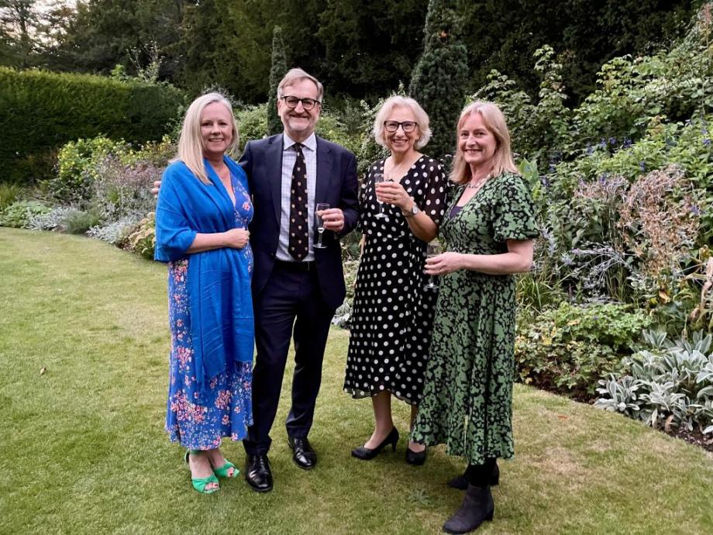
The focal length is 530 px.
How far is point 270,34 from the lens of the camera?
18.0 meters

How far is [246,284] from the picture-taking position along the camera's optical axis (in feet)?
7.82

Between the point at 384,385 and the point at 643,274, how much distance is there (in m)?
2.53

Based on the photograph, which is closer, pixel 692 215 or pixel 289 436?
pixel 289 436

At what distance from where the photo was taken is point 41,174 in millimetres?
12891

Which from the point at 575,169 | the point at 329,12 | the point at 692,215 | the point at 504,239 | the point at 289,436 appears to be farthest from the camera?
the point at 329,12

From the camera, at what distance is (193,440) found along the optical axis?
2.45 metres

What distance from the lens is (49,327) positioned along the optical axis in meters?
4.89

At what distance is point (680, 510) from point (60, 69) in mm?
29281

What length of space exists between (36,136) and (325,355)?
1209 cm

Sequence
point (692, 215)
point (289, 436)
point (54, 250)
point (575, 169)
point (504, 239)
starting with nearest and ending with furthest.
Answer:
point (504, 239) < point (289, 436) < point (692, 215) < point (575, 169) < point (54, 250)

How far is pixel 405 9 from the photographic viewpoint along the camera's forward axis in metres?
14.9

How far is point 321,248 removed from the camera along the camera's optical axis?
2.50m

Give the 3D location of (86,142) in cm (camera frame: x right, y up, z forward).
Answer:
(-650, 301, 1270)

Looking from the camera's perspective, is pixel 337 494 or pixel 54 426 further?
pixel 54 426

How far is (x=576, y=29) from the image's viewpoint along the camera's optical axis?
11.5 metres

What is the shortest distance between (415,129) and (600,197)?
283cm

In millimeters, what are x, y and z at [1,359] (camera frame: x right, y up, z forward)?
(-2794, -724, 4156)

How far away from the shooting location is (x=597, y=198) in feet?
15.3

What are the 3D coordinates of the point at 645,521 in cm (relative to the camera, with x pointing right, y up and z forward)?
(129, -113, 234)

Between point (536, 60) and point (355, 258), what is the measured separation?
8311 mm

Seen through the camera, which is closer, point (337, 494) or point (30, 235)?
point (337, 494)

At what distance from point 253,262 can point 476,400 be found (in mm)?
1185
